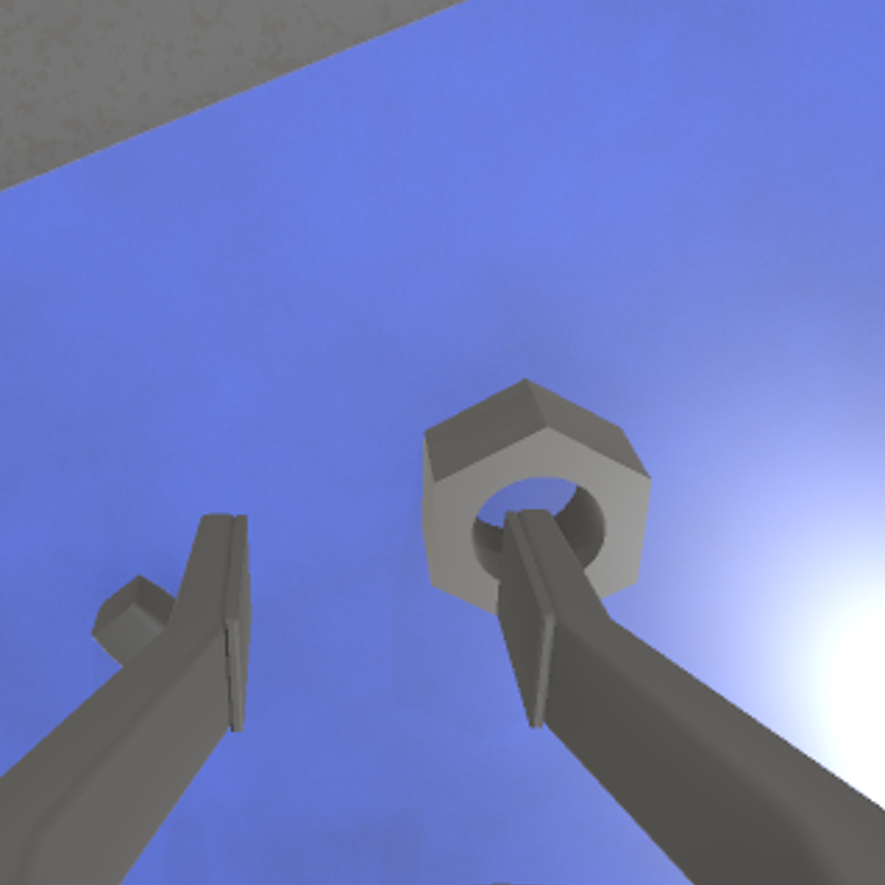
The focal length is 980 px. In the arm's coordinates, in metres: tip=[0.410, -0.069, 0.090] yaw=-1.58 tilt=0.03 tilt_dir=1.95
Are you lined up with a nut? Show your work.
Nut: pixel (510, 452)
Spot straight below the gripper: (363, 419)
Offset right in the image ≈ 0.025 m
Offset up in the image ≈ 0.003 m
Image right, in the arm's axes = (cos(yaw), sin(yaw)) = (cos(-1.58), sin(-1.58)) = (-0.009, -1.000)
Image up, in the arm's axes = (-sin(yaw), cos(yaw)) = (1.000, -0.009)
Move = offset right × image right + offset up × image up = 0.025 × (-0.009, -1.000) + 0.003 × (1.000, -0.009) = (0.003, -0.025) m
Target = tip + move = (0.410, -0.069) + (0.003, -0.025) = (0.413, -0.094) m
Distance to move = √(0.003² + (-0.025)²) = 0.025 m
Lined up (within 0.02 m)? 0.025 ≥ 0.02, so no
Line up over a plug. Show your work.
Plug: pixel (132, 619)
Spot straight below the gripper: (363, 419)
Offset right in the image ≈ -0.048 m
Offset up in the image ≈ -0.039 m
Image right, in the arm's axes = (cos(yaw), sin(yaw)) = (cos(-1.58), sin(-1.58)) = (-0.009, -1.000)
Image up, in the arm's axes = (-sin(yaw), cos(yaw)) = (1.000, -0.009)
Move = offset right × image right + offset up × image up = -0.048 × (-0.009, -1.000) + (-0.039) × (1.000, -0.009) = (-0.039, 0.048) m
Target = tip + move = (0.410, -0.069) + (-0.039, 0.048) = (0.371, -0.021) m
Distance to move = √((-0.039)² + 0.048²) = 0.062 m
Lined up before the move (within 0.02 m)? 0.062 ≥ 0.02, so no
